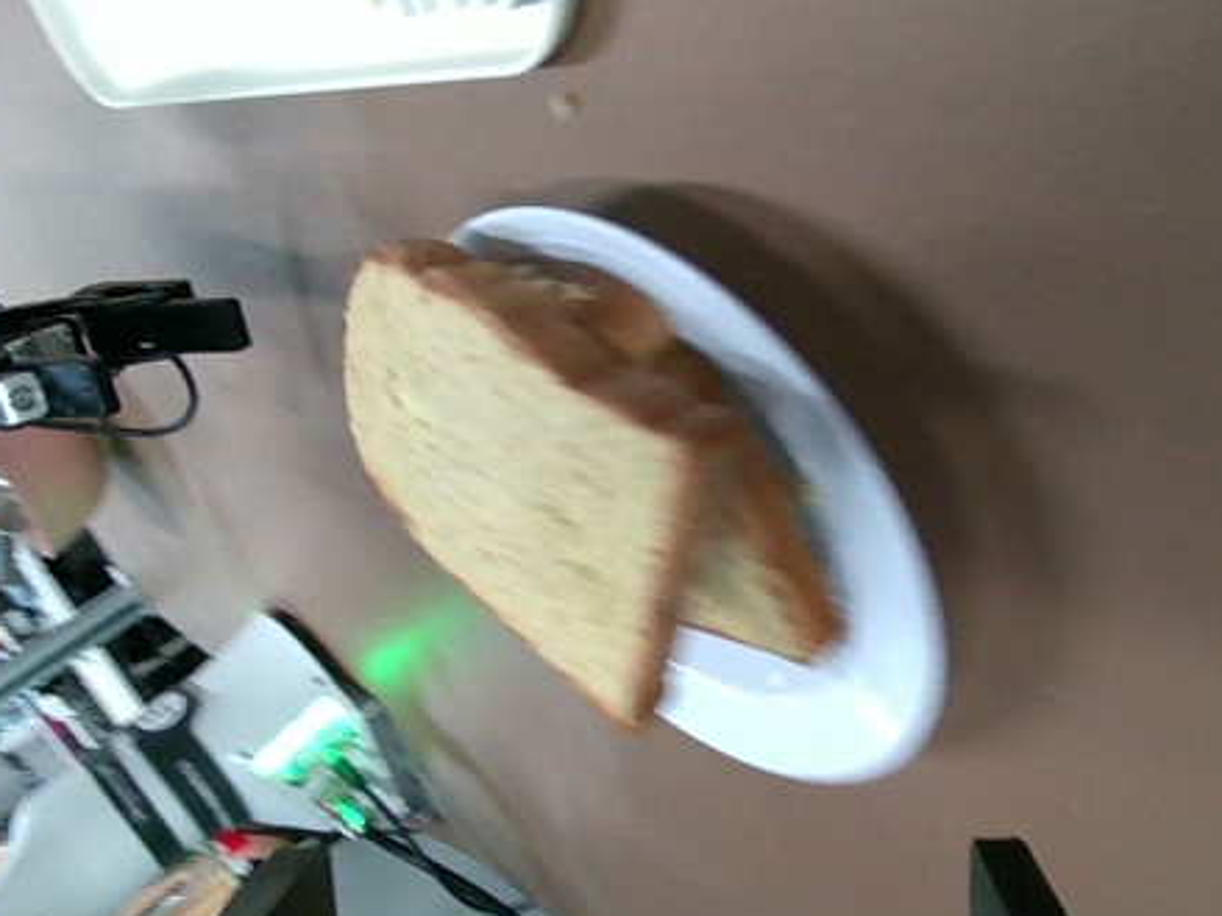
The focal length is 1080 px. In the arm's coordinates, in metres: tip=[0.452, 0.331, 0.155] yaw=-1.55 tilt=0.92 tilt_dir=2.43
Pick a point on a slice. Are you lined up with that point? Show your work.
Slice: at (558, 474)
Going straight down, the gripper lands at: (1115, 376)
Gap right in the picture ≈ -0.113 m
Gap up in the picture ≈ -0.045 m
Picture right, in the arm's axes = (cos(yaw), sin(yaw)) = (cos(-1.55), sin(-1.55)) = (0.021, -1.000)
Picture up, in the arm's axes = (-sin(yaw), cos(yaw)) = (1.000, 0.021)
Move = gap right × picture right + gap up × picture up = -0.113 × (0.021, -1.000) + (-0.045) × (1.000, 0.021) = (-0.047, 0.112) m
Goal = tip + move = (0.452, 0.331) + (-0.047, 0.112) = (0.405, 0.443) m
Distance to move = √((-0.047)² + 0.112²) = 0.121 m
Lined up (within 0.02 m)? 0.121 ≥ 0.02, so no
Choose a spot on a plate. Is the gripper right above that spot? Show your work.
Plate: at (847, 714)
Going straight down, the gripper lands at: (1115, 376)
Gap right in the picture ≈ -0.042 m
Gap up in the picture ≈ -0.141 m
Picture right, in the arm's axes = (cos(yaw), sin(yaw)) = (cos(-1.55), sin(-1.55)) = (0.021, -1.000)
Picture up, in the arm's axes = (-sin(yaw), cos(yaw)) = (1.000, 0.021)
Move = gap right × picture right + gap up × picture up = -0.042 × (0.021, -1.000) + (-0.141) × (1.000, 0.021) = (-0.142, 0.039) m
Goal = tip + move = (0.452, 0.331) + (-0.142, 0.039) = (0.310, 0.370) m
Distance to move = √((-0.142)² + 0.039²) = 0.147 m
Lined up (within 0.02 m)? 0.147 ≥ 0.02, so no
